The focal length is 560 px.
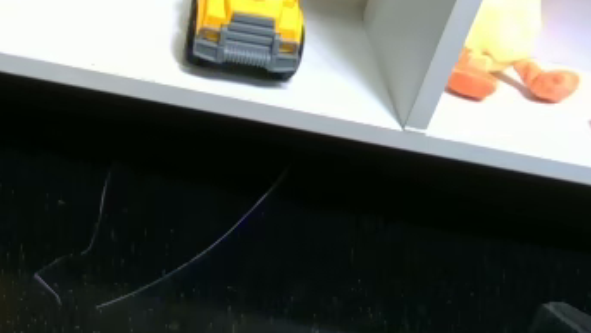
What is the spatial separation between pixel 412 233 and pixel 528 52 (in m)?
0.137

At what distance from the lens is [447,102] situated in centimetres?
34.9

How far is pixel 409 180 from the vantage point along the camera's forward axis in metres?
0.451

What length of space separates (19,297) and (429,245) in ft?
0.849

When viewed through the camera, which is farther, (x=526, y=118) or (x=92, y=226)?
(x=526, y=118)

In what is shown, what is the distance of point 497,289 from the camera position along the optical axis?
36.8 centimetres

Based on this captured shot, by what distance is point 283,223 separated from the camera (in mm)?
368

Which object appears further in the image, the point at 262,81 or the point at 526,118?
the point at 526,118

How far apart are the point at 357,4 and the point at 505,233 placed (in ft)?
0.688

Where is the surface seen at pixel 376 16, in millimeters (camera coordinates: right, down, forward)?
(56, -106, 403)

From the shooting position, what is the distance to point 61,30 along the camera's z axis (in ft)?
1.020

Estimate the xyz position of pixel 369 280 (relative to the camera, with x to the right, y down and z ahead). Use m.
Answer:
(0.043, 0.069, 0.345)

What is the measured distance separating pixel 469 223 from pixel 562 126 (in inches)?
3.83

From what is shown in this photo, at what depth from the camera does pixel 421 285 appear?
1.156 ft

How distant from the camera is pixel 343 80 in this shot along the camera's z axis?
342 mm

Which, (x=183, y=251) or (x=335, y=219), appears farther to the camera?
(x=335, y=219)

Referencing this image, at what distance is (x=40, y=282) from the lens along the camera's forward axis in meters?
0.278

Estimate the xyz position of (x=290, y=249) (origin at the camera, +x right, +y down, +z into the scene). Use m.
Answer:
(-0.004, 0.051, 0.349)

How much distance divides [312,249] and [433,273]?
0.256ft

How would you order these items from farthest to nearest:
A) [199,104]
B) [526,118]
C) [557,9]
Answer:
[557,9], [526,118], [199,104]

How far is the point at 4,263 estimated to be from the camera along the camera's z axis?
281 millimetres

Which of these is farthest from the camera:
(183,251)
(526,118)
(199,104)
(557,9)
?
(557,9)

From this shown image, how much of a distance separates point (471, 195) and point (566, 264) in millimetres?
81
